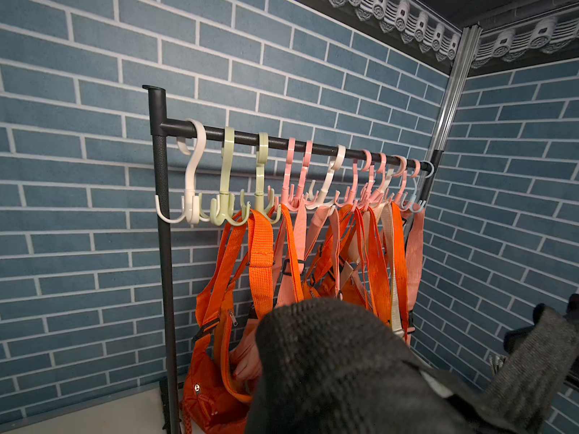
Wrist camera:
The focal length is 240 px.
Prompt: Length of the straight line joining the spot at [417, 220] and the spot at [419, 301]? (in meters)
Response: Around 0.448 meters, point to point.

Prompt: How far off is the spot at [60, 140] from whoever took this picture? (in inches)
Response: The camera is 15.6 inches from the spot at [60, 140].

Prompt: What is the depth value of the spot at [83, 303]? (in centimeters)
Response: The camera is 47.5 centimeters from the spot at [83, 303].

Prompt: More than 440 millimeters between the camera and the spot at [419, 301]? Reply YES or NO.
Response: YES

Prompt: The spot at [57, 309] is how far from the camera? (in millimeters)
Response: About 455 millimeters from the camera.

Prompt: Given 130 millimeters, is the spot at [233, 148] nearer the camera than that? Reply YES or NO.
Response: NO

